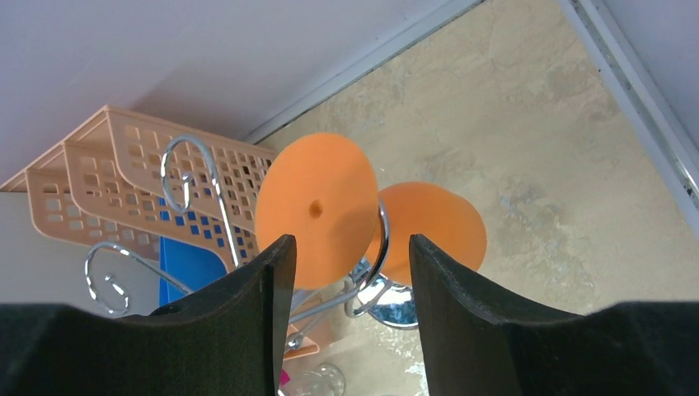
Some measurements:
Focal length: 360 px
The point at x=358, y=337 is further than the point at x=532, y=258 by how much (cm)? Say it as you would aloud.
nine centimetres

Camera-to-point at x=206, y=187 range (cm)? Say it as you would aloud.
forty-three centimetres

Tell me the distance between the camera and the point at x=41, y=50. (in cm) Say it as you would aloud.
thirty-two centimetres

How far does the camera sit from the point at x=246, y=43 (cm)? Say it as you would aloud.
forty-two centimetres

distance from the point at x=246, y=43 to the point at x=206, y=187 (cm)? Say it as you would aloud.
eighteen centimetres

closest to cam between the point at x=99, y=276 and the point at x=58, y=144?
the point at x=58, y=144

